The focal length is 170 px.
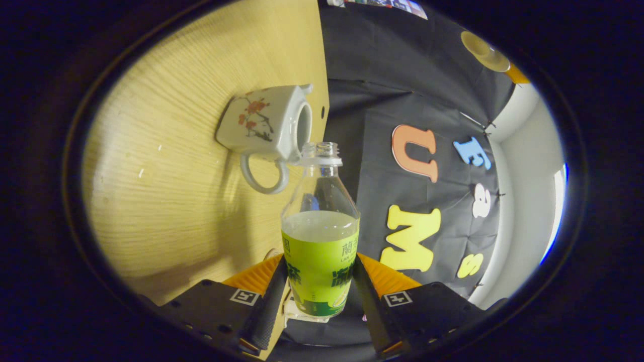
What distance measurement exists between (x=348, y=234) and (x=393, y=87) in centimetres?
103.4

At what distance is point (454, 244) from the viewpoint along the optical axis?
24.31 inches

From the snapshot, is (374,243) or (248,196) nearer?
(248,196)

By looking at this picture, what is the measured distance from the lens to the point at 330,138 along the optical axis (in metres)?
0.720

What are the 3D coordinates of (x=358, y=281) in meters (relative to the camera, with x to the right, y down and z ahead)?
(0.028, 0.088, 0.105)

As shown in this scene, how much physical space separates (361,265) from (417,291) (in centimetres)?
5.6

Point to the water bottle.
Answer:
[320,251]

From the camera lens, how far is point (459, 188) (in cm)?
69.2

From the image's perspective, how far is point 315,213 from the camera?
0.339 feet

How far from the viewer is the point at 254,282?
80mm

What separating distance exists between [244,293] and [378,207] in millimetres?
648

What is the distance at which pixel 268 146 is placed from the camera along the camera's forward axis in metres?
0.089

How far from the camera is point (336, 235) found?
0.325 feet

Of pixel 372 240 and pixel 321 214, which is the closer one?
pixel 321 214

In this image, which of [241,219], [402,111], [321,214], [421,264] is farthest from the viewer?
[402,111]

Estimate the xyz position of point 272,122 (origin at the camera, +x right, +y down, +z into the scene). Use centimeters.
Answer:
(-3.1, -4.3, 8.8)

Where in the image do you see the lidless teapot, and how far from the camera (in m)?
(266, 130), 0.089 m

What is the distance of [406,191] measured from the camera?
2.202 feet

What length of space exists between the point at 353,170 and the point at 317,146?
1.921 feet
